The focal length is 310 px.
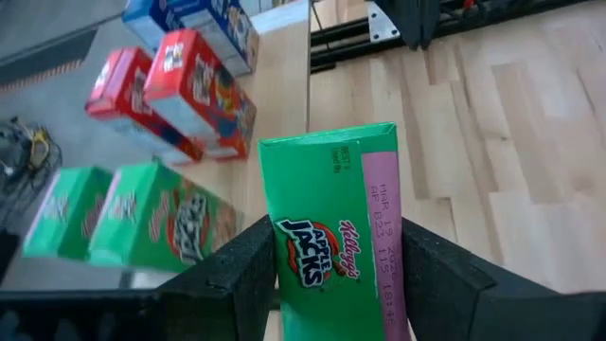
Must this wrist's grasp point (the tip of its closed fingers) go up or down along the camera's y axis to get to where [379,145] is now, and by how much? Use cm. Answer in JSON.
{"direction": "up", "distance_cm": 2.7}

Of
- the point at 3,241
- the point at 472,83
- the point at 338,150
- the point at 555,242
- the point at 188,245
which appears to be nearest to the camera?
the point at 338,150

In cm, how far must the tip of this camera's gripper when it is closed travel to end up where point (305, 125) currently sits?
24.1

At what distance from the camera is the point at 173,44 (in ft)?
0.88

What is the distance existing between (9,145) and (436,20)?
3.38 meters

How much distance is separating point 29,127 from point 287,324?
3.40 meters

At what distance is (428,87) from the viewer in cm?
47.4

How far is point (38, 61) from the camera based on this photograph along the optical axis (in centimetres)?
305.4

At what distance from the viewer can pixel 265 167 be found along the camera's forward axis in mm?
93

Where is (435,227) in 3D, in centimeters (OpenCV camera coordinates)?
(16.4, 6.9, 38.8)

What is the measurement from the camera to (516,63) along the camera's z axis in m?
0.44

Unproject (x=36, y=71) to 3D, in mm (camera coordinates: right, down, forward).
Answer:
(-2639, -998, 2972)

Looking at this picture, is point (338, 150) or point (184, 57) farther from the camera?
point (184, 57)

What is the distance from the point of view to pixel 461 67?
46.9cm

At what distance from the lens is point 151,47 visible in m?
0.38

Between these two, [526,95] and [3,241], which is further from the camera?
[3,241]

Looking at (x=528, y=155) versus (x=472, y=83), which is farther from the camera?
(x=472, y=83)

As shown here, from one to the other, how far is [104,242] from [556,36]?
1.960 ft

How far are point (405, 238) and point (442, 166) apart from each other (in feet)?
1.20

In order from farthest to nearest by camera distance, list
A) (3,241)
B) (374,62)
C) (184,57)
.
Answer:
(3,241) > (374,62) > (184,57)

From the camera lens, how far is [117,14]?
113.26 inches

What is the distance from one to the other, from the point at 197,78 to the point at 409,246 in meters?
0.25

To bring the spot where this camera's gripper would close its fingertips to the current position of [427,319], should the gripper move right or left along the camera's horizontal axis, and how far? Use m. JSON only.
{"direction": "right", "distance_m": 0.021}

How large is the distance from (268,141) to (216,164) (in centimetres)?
28.4

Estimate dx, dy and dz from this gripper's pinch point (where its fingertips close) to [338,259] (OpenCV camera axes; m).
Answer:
(-0.001, 0.006, -0.020)

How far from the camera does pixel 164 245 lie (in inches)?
8.57

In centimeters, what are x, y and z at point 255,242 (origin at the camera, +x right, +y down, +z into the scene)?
(-1.3, 1.8, 8.1)
